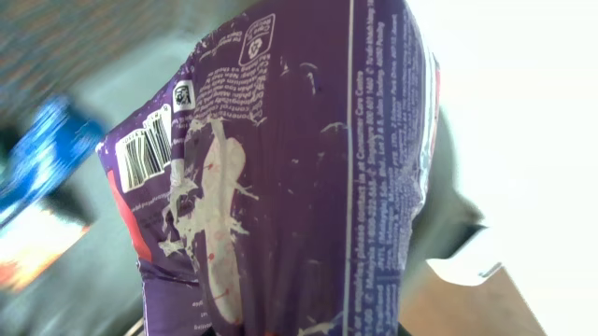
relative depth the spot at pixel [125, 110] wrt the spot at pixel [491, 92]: -4.3 inches
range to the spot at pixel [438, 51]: 18.0 inches
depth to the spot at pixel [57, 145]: 11.7 inches
